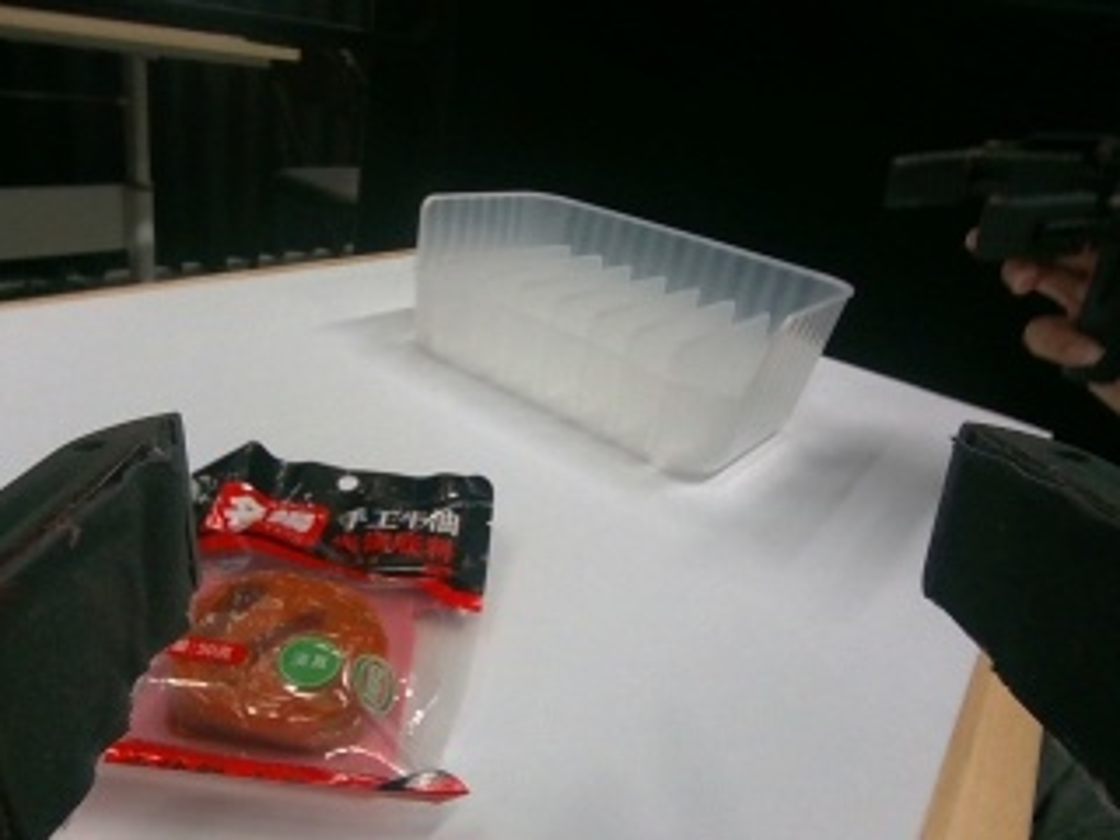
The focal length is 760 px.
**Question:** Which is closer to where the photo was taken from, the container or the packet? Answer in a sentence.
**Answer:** Between the container and the packet, the one closer to the camera is the packet.

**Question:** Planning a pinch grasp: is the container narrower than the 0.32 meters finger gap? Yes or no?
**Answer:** yes

